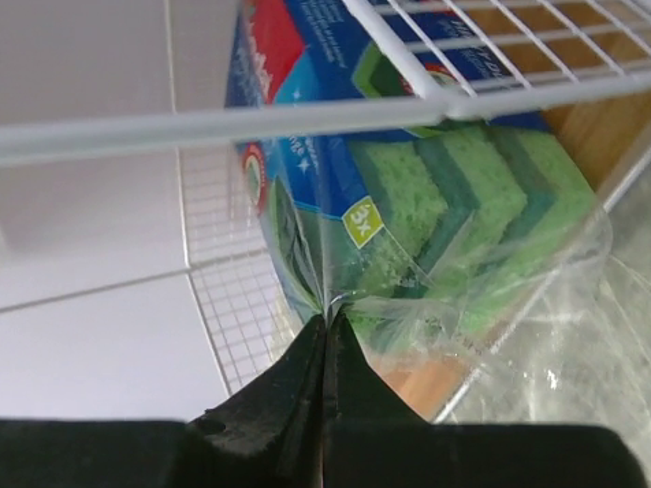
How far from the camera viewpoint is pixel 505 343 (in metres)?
0.211

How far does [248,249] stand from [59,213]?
13.8cm

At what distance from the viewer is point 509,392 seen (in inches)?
8.52

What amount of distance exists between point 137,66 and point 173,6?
4.2cm

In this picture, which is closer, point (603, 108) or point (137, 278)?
point (603, 108)

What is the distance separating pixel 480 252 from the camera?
0.138 metres

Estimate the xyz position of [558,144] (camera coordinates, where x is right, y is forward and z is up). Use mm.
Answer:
(66, 149, 28)

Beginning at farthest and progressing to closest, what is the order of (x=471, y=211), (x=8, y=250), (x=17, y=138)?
(x=8, y=250) → (x=471, y=211) → (x=17, y=138)

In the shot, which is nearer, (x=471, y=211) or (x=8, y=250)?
(x=471, y=211)

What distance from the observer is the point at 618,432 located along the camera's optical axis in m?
0.169

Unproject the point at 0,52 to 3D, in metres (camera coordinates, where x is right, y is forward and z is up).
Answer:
(-0.158, 0.269, 0.093)

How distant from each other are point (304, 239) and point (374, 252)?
0.075ft

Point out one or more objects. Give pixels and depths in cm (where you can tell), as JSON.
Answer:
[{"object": "blue-and-green sponge pack", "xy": [447, 192], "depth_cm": 12.5}, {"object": "white wire", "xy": [475, 107]}]

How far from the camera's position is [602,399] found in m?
0.172

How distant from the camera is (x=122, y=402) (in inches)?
21.68

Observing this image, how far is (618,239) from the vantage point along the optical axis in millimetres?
154

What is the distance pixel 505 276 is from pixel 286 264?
0.205 feet

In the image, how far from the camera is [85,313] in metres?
0.422
